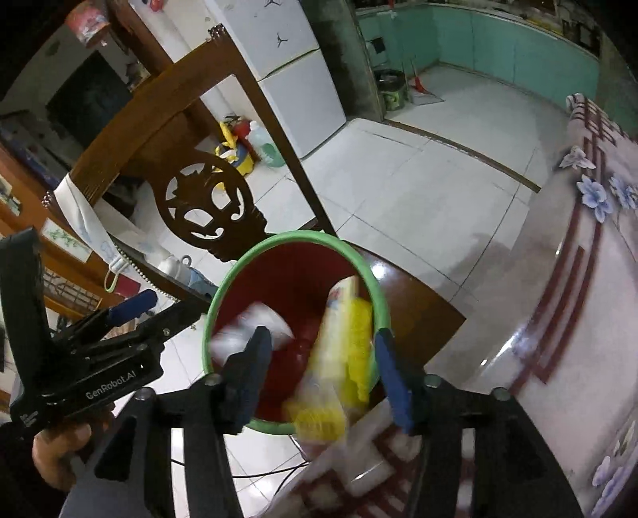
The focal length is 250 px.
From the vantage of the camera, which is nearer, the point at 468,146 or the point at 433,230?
the point at 433,230

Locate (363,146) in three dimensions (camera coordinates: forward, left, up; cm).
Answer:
(135.3, -27.1, 75.3)

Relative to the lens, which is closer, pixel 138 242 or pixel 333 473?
pixel 333 473

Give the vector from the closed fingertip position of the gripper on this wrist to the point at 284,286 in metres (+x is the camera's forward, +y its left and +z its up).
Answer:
(0.276, 0.058, 0.009)

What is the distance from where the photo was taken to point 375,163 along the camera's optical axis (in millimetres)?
1262

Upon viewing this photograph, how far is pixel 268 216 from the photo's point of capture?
4.438 feet

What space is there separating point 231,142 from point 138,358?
166.5cm

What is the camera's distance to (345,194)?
1232 millimetres

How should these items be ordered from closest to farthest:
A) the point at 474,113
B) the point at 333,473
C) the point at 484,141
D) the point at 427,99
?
the point at 333,473, the point at 484,141, the point at 474,113, the point at 427,99

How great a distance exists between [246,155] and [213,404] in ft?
5.73

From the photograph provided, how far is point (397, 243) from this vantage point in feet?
3.32

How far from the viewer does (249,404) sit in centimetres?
7.9

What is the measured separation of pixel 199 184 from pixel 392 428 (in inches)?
17.17

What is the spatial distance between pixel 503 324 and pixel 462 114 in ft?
5.86

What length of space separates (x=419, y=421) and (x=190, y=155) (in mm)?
441

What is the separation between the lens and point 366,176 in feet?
4.06

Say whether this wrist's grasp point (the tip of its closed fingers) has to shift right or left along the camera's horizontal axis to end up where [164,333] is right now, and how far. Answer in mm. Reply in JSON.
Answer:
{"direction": "left", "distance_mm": 98}

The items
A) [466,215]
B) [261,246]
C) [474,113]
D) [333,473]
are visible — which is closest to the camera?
[333,473]

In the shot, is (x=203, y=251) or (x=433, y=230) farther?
(x=203, y=251)

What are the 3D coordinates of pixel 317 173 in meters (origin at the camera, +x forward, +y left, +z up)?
(1.375, 0.013, 0.567)

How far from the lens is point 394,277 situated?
491 millimetres

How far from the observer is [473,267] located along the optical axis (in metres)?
0.85

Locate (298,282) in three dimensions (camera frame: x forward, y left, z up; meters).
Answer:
(0.408, 0.035, -0.022)

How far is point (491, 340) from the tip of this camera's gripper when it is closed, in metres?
0.12

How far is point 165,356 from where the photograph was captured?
1.19 meters

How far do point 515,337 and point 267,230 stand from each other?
1.28m

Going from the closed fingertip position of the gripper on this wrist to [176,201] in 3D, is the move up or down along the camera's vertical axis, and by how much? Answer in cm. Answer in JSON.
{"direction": "up", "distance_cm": 15.5}
